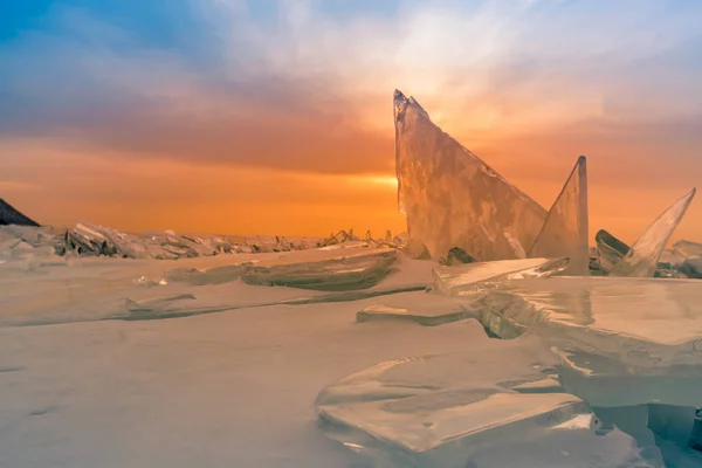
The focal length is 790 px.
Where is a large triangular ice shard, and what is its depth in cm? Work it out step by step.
Position in the image: (458, 193)
Opposite edges: (394, 115), (522, 256)
Span in the image = sqrt((522 - 394)^2 + (256 - 115)^2) = 190 px
Actual span ≈ 115.0 cm
Depth = focal length * actual span / span in the image = 790 * 115.0 / 190 = 478.2 cm
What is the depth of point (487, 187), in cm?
465.1
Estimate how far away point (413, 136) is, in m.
5.08
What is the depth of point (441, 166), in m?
4.85
